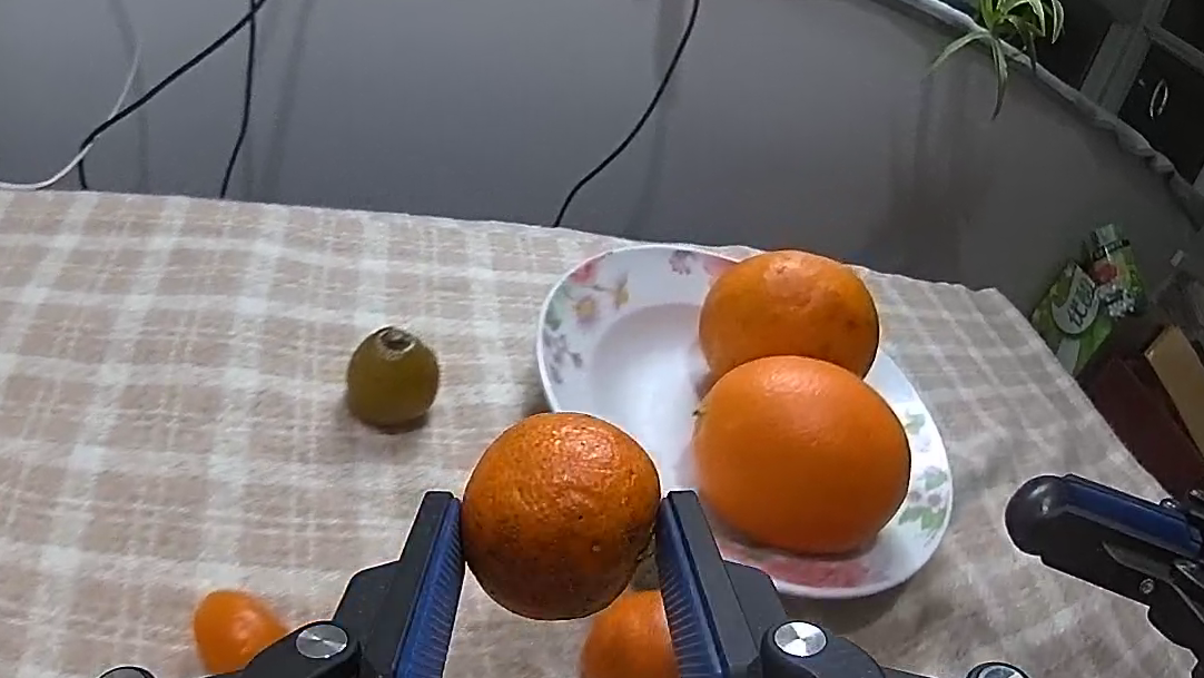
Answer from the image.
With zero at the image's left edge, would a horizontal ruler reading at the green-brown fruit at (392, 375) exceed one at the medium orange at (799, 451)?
no
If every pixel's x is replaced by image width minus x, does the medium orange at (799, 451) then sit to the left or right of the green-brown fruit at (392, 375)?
left
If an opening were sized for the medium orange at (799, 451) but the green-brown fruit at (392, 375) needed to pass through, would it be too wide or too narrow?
too wide
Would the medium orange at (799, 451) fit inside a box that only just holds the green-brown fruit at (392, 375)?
no
